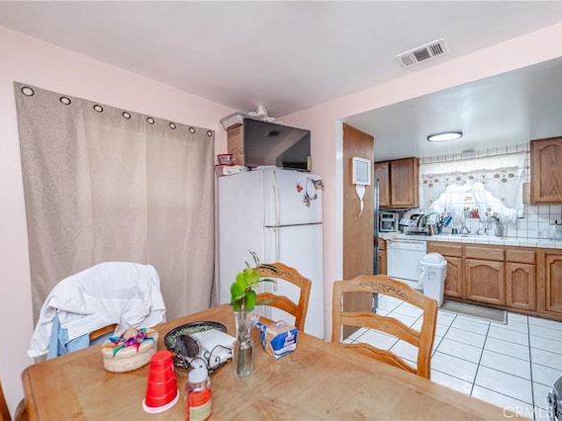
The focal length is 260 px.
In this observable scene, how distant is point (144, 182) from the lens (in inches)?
79.7

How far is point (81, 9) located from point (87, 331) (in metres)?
1.61

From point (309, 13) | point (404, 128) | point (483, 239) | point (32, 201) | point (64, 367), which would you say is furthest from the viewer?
point (483, 239)

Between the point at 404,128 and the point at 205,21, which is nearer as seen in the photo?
the point at 205,21

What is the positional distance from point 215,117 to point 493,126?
9.44 feet

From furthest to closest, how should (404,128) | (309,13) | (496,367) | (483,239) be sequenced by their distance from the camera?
(483,239) > (404,128) > (496,367) > (309,13)

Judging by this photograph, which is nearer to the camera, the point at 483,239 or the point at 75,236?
the point at 75,236

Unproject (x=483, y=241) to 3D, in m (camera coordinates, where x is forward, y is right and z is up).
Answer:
(3.21, 2.62, -0.40)

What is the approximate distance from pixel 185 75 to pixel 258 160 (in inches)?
33.4

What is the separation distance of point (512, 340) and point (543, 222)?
1.82 meters

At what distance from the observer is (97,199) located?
1815 mm

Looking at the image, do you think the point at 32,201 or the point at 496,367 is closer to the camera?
the point at 32,201

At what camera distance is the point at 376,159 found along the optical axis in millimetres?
4478

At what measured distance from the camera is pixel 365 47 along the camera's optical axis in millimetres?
1607

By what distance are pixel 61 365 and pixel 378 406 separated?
3.61 feet

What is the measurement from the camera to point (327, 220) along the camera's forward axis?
2.49 metres

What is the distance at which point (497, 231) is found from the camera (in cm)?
357

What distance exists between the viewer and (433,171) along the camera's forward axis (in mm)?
4147

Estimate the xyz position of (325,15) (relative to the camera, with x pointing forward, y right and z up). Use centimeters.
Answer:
(134, 23, 102)

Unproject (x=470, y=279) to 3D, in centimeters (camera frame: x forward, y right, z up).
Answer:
(331, 252, -91)

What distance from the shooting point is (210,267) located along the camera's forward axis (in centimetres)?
241

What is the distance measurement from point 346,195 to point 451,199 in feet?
8.27

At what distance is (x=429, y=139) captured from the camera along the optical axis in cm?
307
